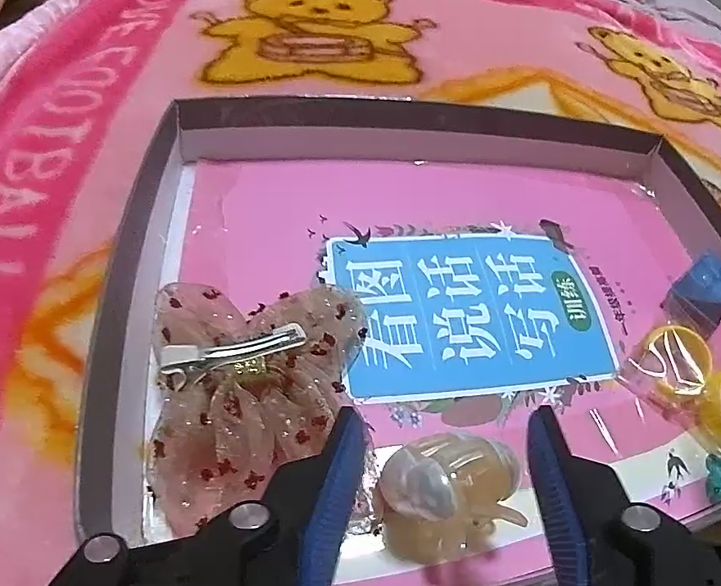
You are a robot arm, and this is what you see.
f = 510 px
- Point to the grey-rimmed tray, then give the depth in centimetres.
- (133, 304), 17.8cm
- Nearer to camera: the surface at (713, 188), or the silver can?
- I can't find the silver can in this picture.
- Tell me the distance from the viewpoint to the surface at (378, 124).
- about 26.2cm
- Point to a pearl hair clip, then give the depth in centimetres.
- (452, 488), 12.7cm
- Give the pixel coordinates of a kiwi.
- I'd need a view that shows the kiwi, and this one doesn't.
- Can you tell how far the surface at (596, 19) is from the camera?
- about 51.0cm
